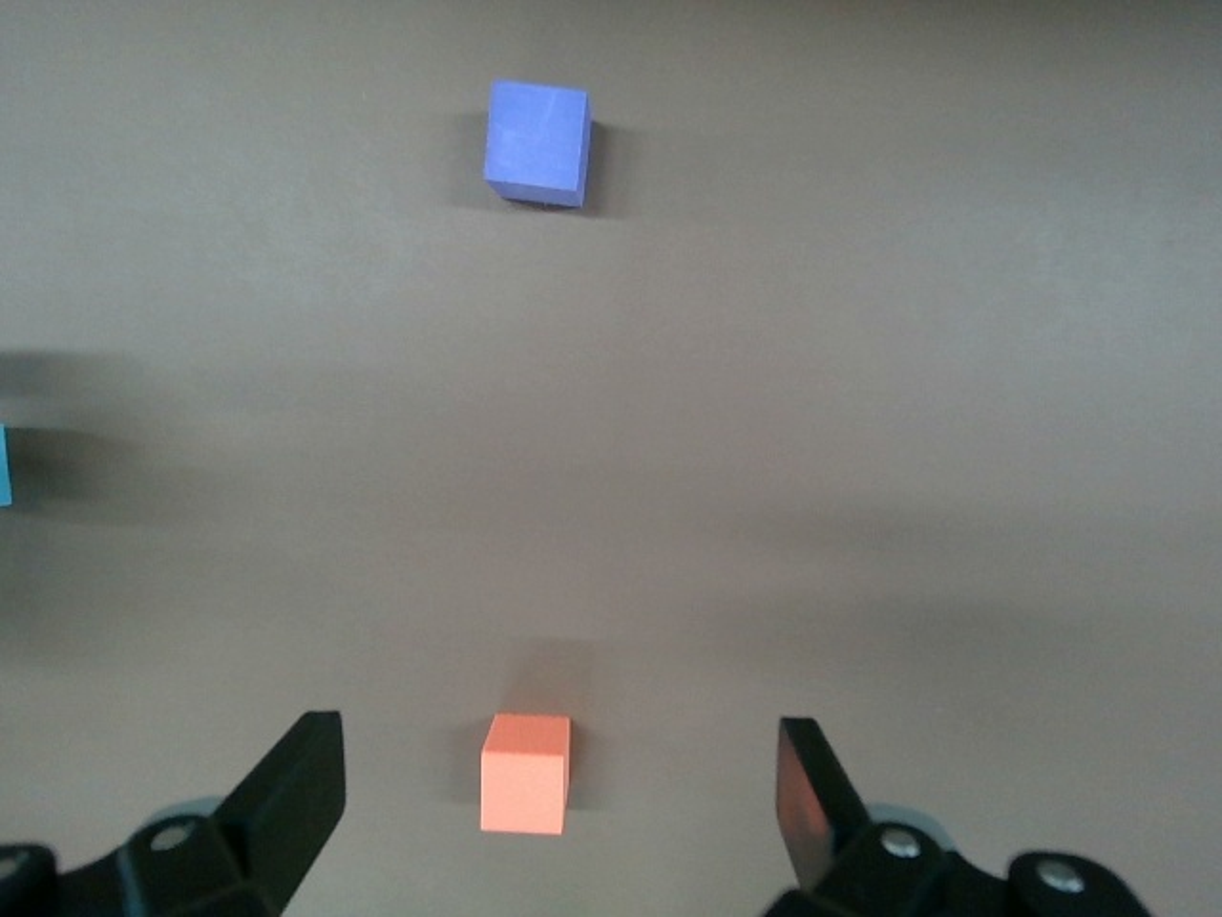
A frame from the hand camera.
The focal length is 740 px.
[request] To drag a selection box from the center of the purple block at pixel (537, 144) to the center of the orange block at pixel (526, 774) in top-origin pixel coordinates, would the y displacement be positive or negative?
[reply] Positive
[request] Once the picture is rotated 180 degrees, which would have the smaller top-origin y pixel value, the orange block at pixel (526, 774) or the purple block at pixel (537, 144)?
[reply] The orange block
